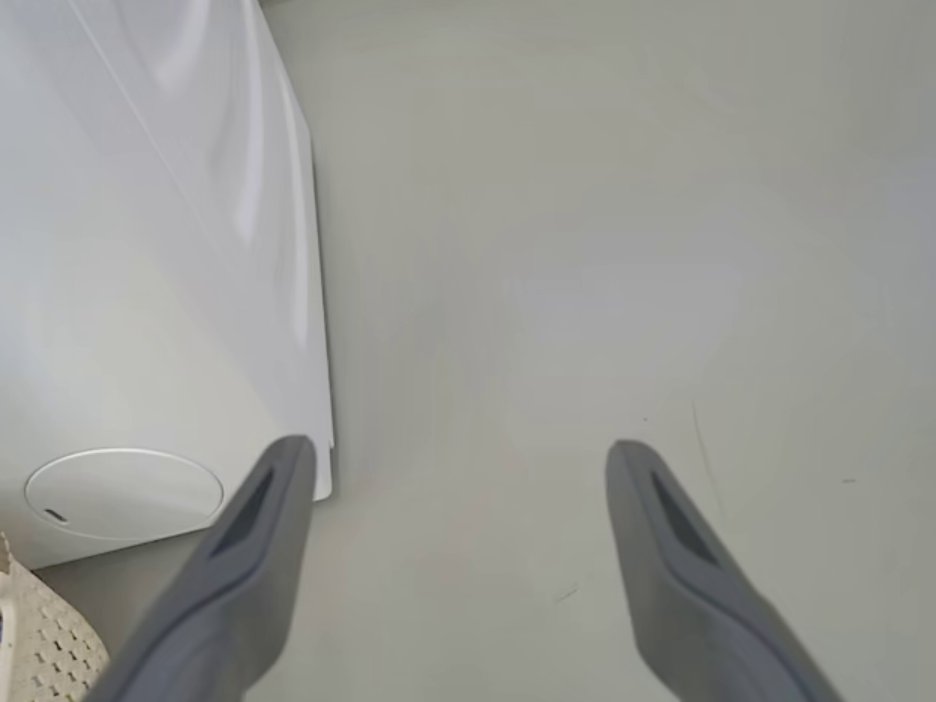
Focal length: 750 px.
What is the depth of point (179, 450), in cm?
39.1
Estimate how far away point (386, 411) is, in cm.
51.5
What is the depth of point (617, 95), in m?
0.679
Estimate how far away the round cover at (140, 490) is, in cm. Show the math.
Real span ≈ 10.5 cm
Edge pixels: (35, 514), (213, 474)
Apparent span = √((213 - 35)² + (514 - 474)²) = 182 px
Distance from the camera = focal length × real span / apparent span = 750 × 10.5 / 182 = 43.3 cm
